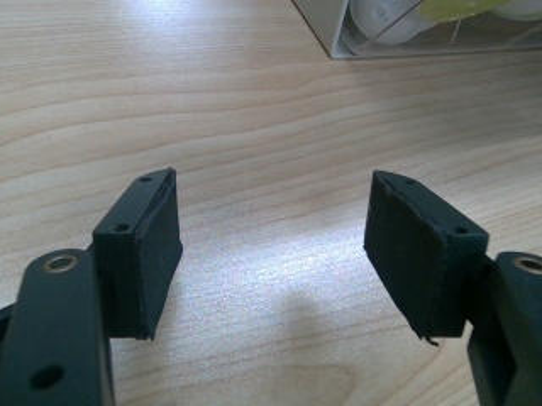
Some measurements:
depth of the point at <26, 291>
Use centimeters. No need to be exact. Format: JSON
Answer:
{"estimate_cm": 6}
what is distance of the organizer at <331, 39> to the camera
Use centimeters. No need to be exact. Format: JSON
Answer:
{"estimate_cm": 20}
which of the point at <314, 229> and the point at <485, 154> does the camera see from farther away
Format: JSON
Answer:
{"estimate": "point at <485, 154>"}
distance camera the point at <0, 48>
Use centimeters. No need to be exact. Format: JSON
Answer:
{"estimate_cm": 15}
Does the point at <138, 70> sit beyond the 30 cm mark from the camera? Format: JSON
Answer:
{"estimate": false}
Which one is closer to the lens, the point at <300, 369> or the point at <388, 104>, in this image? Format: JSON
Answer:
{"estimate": "point at <300, 369>"}
